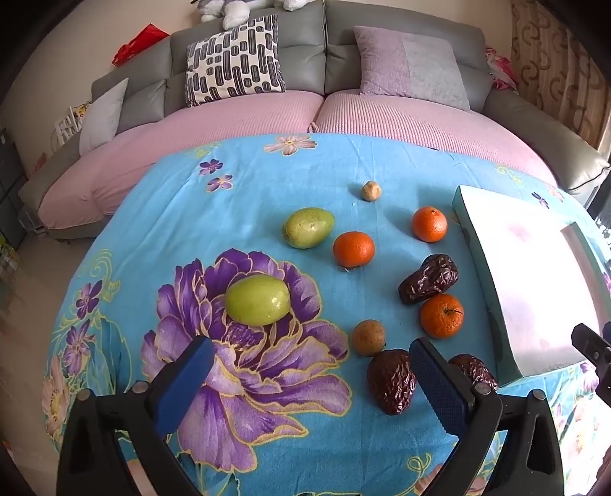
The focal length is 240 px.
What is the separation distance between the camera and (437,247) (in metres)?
0.217

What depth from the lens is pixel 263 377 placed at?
6.04 inches

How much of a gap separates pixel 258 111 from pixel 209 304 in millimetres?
546

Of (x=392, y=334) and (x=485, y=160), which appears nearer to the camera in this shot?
(x=392, y=334)

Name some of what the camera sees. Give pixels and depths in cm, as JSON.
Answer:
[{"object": "dates", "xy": [391, 382], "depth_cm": 12.7}]

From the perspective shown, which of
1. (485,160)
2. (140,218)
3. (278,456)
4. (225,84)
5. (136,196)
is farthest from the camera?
(225,84)

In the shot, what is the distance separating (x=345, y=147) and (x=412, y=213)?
0.558 ft

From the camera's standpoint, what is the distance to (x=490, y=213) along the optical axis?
0.771 ft

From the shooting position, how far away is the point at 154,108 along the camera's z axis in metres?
0.772

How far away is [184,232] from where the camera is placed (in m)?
0.243

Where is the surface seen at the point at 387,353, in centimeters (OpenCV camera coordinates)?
(5.1, 5.5, 14.0)

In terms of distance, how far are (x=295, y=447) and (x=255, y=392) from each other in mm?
49

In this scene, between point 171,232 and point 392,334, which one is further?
point 171,232

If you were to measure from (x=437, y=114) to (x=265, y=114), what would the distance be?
459 mm

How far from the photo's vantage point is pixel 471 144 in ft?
1.272

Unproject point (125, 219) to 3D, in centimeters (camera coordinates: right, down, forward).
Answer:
(-27.4, -7.4, 26.5)

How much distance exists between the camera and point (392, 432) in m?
0.124

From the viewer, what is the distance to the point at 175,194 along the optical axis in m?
0.290
